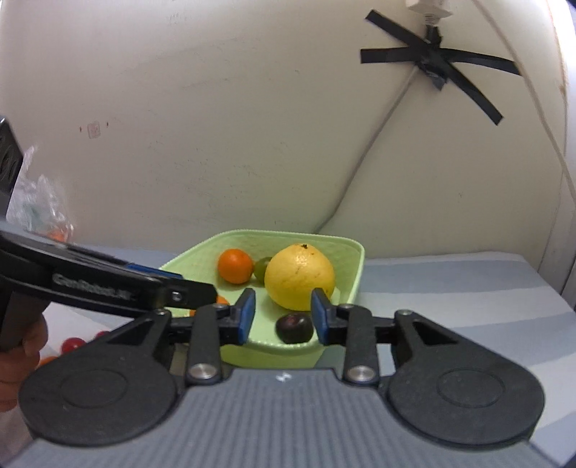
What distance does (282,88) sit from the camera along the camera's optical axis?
0.293 meters

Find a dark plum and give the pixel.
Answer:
(293, 327)

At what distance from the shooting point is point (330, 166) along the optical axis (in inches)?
12.70

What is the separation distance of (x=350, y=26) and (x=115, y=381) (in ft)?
1.184

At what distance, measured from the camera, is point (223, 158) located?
346 millimetres

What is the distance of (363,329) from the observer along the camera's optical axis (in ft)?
0.264

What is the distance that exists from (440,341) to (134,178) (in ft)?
1.454

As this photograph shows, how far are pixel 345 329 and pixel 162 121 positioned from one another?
0.367 meters

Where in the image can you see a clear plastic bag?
(39,205)

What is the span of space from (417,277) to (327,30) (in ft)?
1.045

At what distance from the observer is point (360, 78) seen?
0.884 ft

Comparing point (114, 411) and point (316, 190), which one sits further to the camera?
point (316, 190)

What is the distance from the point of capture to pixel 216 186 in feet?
1.196

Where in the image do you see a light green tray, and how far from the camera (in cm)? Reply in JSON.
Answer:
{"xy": [354, 284], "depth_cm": 20.0}

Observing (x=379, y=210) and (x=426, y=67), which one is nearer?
(x=426, y=67)

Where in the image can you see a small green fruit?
[261, 268]

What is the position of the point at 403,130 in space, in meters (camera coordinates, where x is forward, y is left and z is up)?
(0.284, -0.150, 0.122)

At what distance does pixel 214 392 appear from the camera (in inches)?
1.92

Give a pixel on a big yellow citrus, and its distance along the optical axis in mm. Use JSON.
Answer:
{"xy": [298, 277], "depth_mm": 232}

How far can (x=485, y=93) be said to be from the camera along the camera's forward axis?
0.235m

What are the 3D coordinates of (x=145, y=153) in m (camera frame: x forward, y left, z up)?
(0.363, 0.207, 0.119)

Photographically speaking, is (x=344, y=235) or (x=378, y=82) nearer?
(x=378, y=82)
